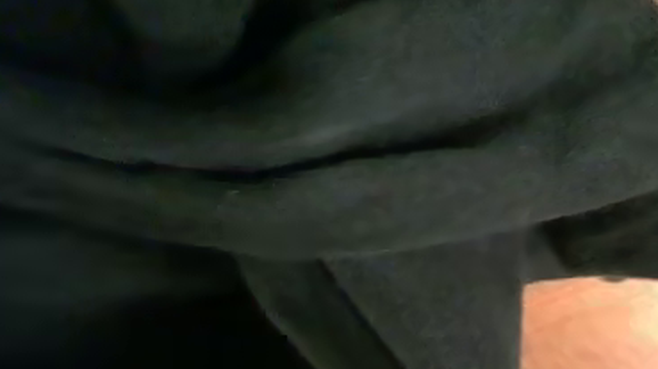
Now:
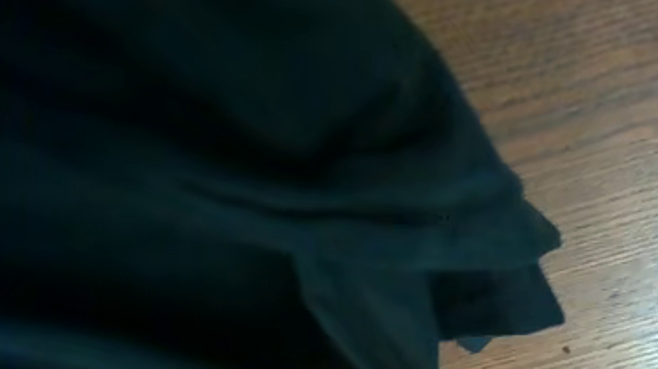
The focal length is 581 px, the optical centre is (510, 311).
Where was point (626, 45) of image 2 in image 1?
out of view
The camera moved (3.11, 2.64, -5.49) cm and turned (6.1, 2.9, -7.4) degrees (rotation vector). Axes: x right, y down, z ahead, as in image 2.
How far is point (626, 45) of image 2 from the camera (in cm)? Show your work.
Same point in image 1: out of view, so can't triangulate
Depth by eye ~ 18.2 cm
